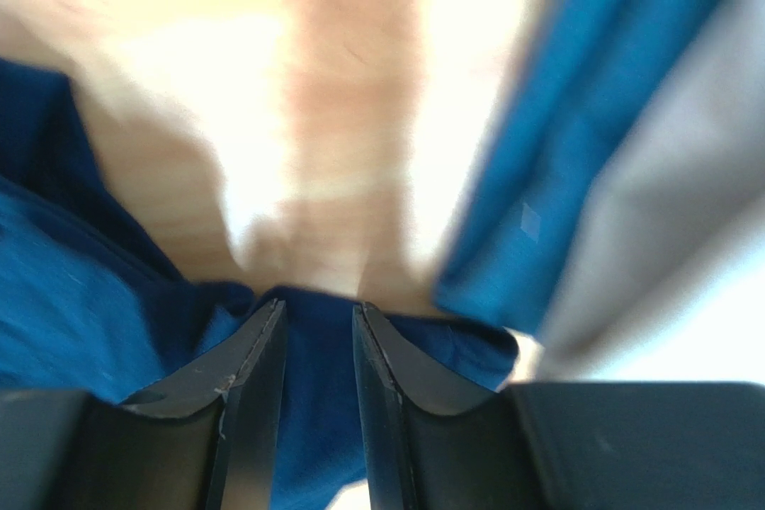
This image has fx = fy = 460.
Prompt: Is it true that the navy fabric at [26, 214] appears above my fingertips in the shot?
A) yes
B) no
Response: A) yes

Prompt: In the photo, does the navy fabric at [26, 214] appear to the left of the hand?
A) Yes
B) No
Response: A) Yes

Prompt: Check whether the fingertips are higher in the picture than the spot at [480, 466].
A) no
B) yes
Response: B) yes

